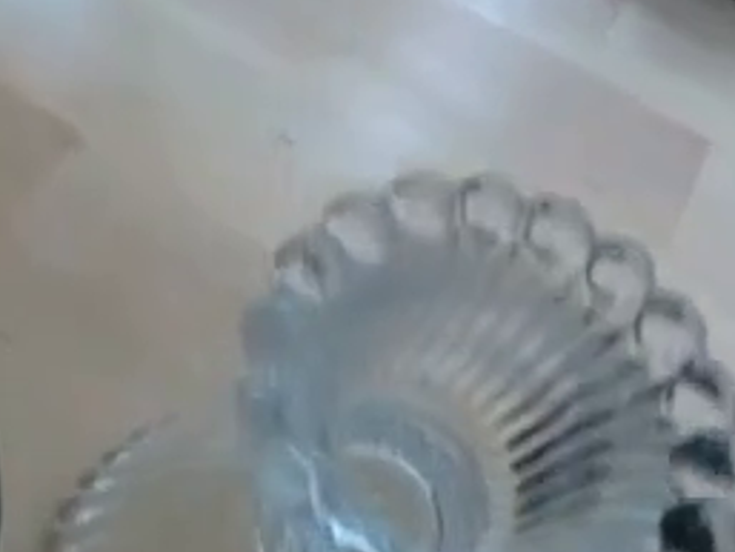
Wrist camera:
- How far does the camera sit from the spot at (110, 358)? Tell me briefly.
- About 15.9 centimeters.
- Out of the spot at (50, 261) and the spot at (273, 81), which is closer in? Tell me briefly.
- Closer: the spot at (50, 261)
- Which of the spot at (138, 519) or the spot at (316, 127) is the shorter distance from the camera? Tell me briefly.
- That's the spot at (138, 519).
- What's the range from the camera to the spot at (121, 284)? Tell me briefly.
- The camera is 16.9 centimeters from the spot at (121, 284).
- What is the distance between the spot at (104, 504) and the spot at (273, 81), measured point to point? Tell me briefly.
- approx 10.3 centimeters
